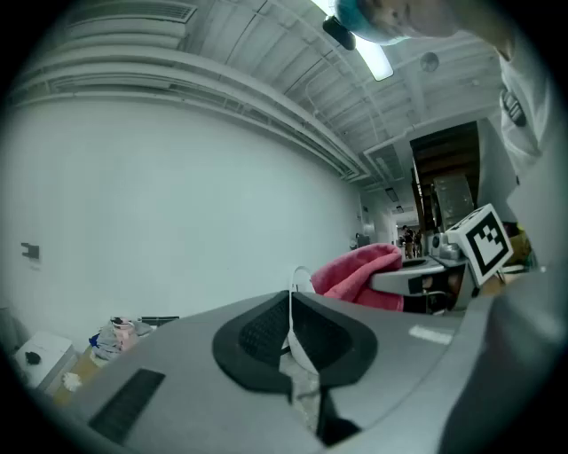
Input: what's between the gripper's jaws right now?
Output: something thin and white, like a cord
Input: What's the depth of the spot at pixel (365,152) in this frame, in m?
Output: roughly 1.80 meters
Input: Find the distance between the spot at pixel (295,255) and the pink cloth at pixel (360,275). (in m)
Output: roughly 1.34 meters
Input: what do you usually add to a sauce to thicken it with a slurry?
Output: cornstarch mixed with cold water
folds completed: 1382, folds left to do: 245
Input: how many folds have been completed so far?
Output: 1382 folds
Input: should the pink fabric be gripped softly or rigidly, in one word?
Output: softly
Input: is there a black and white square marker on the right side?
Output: yes, there's a block with a black and white marker on it.
